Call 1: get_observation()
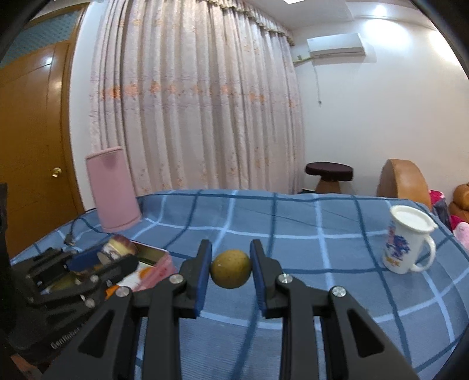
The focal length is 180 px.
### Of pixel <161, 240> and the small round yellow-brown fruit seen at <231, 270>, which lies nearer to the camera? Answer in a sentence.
The small round yellow-brown fruit seen at <231, 270> is nearer.

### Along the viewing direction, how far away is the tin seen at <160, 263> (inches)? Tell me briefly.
Approximately 9.2in.

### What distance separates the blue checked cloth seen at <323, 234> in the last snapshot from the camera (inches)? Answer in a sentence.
I'd estimate 13.1in.

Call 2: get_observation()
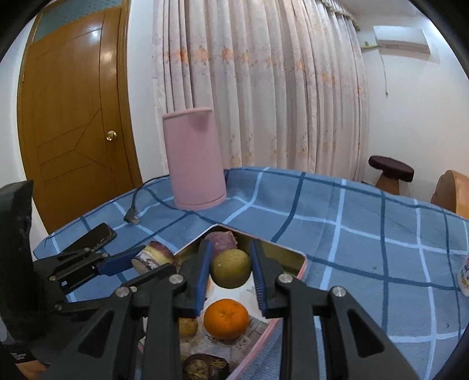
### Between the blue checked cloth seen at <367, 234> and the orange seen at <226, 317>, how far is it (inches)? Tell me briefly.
Somewhere around 11.7in.

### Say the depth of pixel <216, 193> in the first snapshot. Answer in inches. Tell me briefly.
18.9in or so.

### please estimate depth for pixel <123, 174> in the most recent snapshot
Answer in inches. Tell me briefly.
Close to 37.6in.

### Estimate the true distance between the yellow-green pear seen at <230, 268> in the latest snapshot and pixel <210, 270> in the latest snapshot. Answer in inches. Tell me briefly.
roughly 0.5in

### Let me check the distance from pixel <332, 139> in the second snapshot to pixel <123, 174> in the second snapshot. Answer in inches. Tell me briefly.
73.2in or so.

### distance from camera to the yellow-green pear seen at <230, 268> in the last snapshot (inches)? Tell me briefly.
3.9in from the camera.

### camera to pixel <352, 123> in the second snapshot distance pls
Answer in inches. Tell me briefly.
Estimated at 61.5in.

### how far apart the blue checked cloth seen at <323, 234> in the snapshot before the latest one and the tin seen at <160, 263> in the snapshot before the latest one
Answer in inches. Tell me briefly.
Estimated: 12.3in.

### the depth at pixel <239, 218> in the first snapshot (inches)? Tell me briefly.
About 16.4in.

